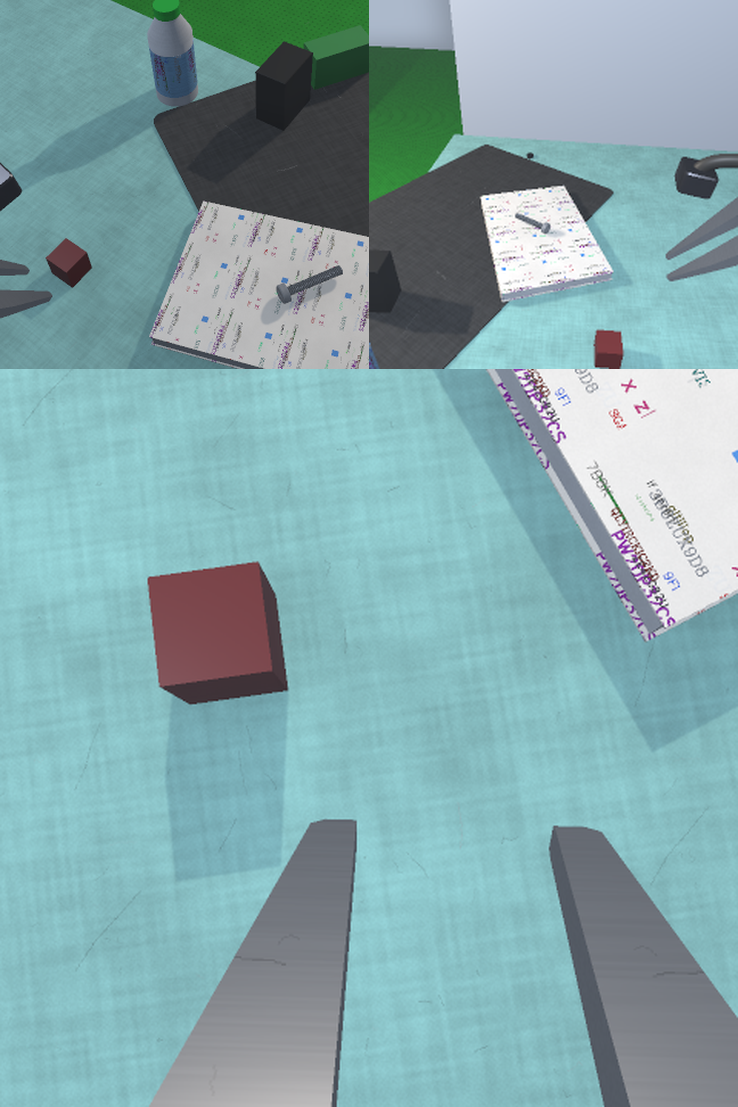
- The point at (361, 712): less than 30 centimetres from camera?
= Yes
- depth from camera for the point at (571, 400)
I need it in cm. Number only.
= 21.5
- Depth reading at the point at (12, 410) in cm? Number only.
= 24.1
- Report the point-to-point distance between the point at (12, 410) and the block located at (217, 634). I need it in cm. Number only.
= 11.5
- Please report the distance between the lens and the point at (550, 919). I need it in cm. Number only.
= 21.7
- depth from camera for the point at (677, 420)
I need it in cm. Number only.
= 21.3
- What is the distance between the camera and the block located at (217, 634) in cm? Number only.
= 19.9
